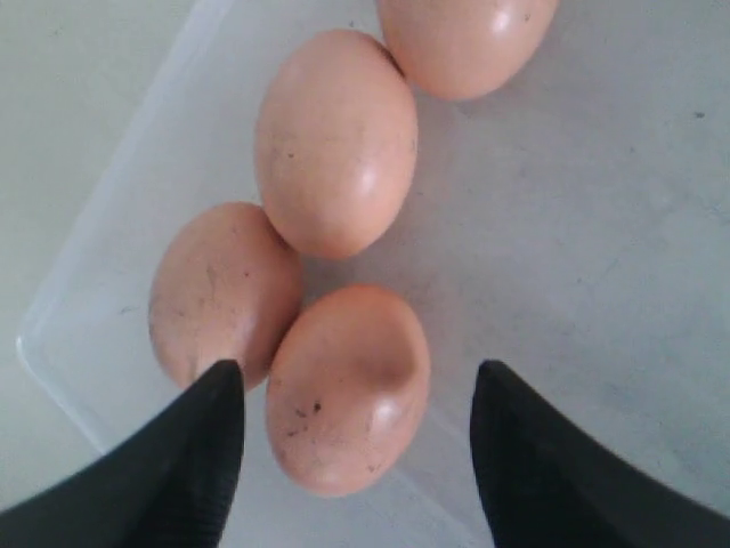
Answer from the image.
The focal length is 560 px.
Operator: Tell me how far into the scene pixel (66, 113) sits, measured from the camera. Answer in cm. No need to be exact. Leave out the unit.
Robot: 22
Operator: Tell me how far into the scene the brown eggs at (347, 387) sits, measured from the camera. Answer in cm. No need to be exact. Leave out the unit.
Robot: 13
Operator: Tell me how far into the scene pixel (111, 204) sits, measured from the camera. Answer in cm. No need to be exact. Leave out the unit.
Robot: 22
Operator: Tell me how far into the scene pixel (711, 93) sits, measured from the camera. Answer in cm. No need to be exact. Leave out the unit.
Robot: 14
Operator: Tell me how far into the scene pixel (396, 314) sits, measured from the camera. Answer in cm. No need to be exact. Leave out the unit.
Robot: 14
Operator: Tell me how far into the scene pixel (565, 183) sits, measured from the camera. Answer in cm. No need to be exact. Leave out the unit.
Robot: 15
